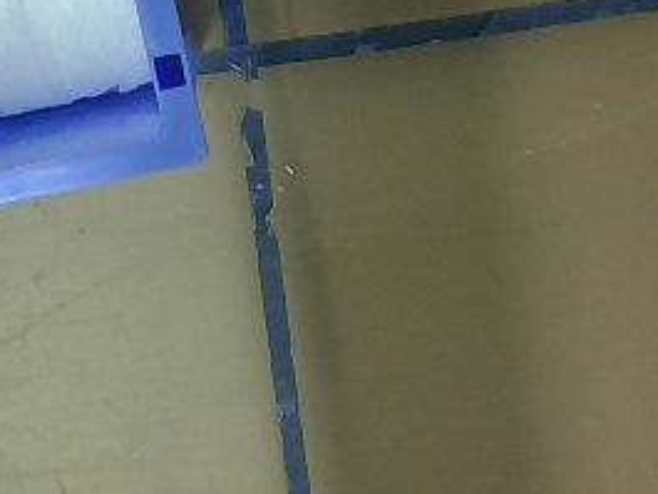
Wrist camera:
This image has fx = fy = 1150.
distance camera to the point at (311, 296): 51.0 cm
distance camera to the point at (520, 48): 49.5 cm
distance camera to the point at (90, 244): 49.4 cm
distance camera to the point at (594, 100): 50.3 cm
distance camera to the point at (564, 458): 53.9 cm
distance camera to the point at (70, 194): 48.8 cm
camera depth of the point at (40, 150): 36.9 cm
